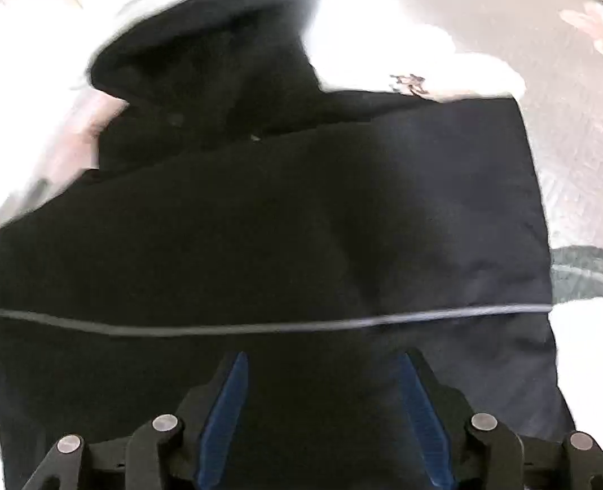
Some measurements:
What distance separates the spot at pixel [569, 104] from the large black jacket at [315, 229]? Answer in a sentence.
The distance of the spot at pixel [569, 104] from the large black jacket at [315, 229] is about 0.25 m.
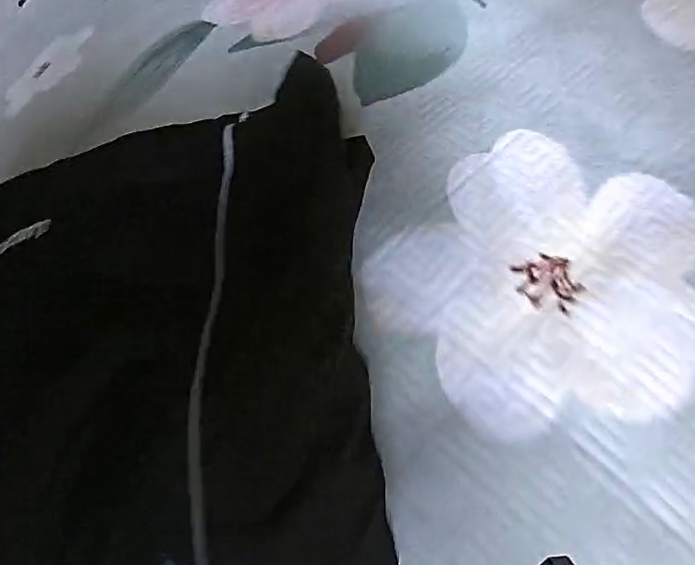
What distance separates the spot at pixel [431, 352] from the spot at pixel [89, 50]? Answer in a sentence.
The distance of the spot at pixel [431, 352] from the spot at pixel [89, 50] is about 0.54 m.
